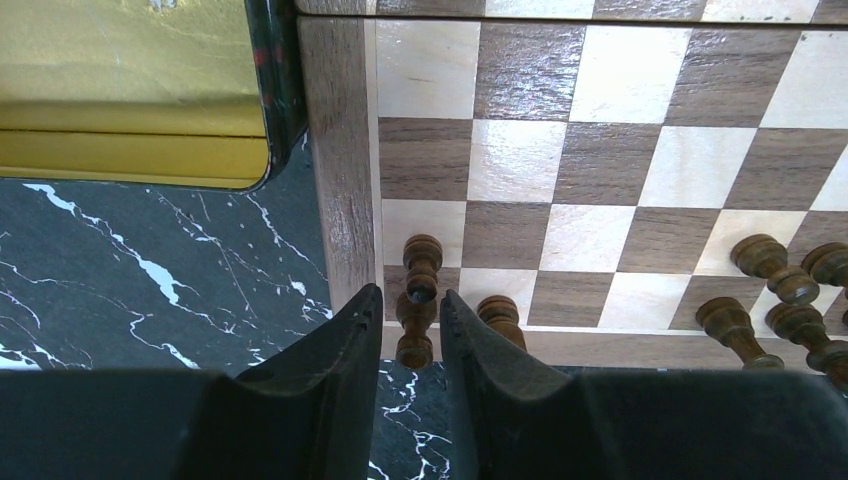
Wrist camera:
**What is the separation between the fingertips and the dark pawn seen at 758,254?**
roughly 12.7 cm

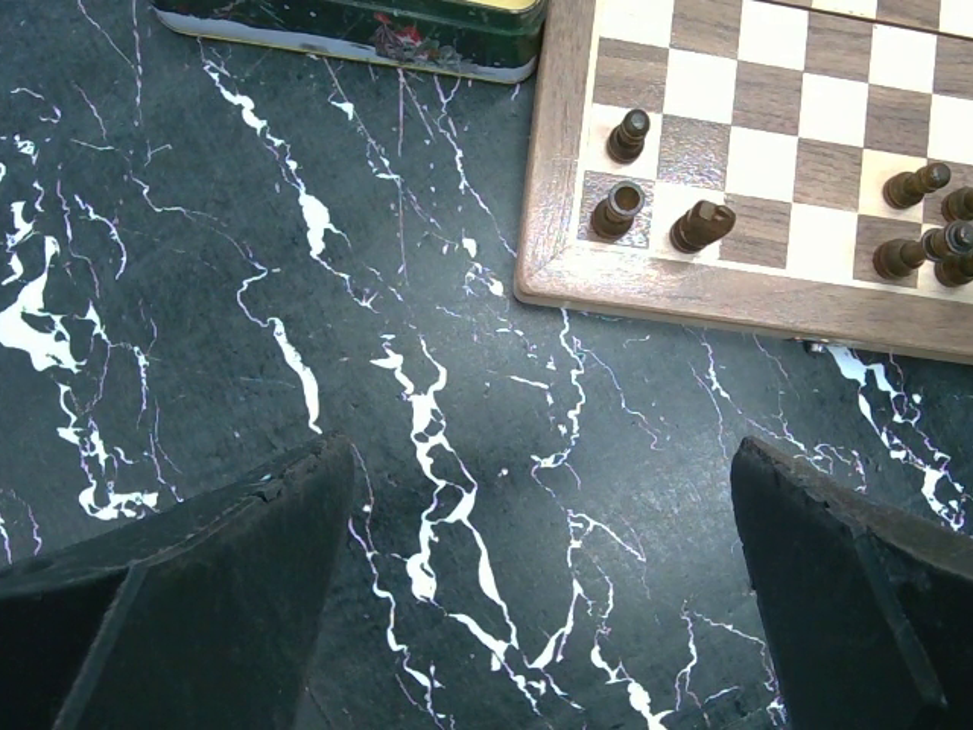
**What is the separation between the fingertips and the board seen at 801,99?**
roughly 22.5 cm

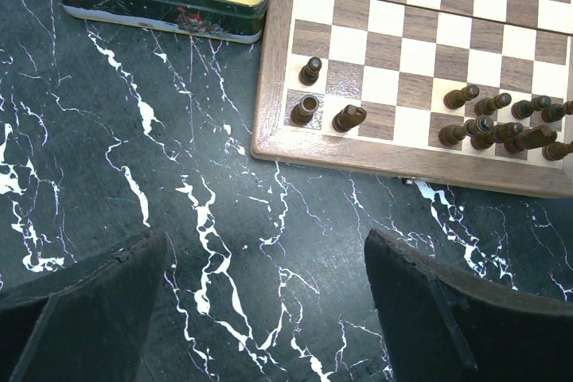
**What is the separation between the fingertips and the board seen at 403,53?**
roughly 22.5 cm

